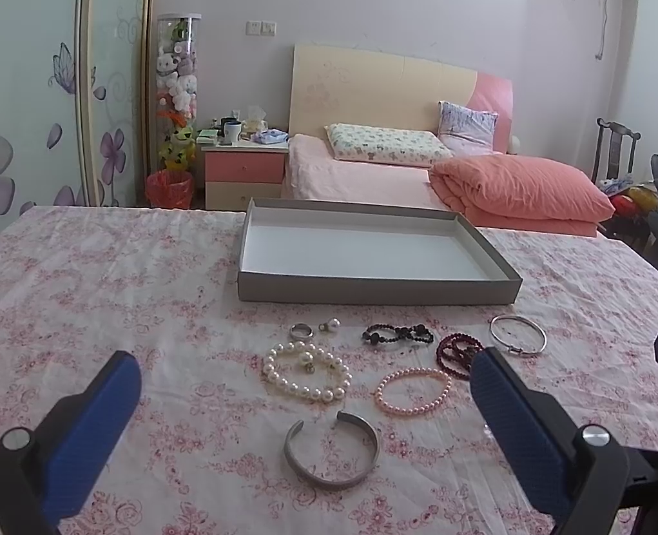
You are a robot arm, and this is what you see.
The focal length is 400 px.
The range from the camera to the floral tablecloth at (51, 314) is 328 millimeters.
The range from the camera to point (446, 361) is 357 millimeters.
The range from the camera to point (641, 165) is 2209 millimeters.
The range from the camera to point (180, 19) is 1744 millimeters.
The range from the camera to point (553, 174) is 1403 millimeters.
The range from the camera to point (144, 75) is 1931 millimeters.
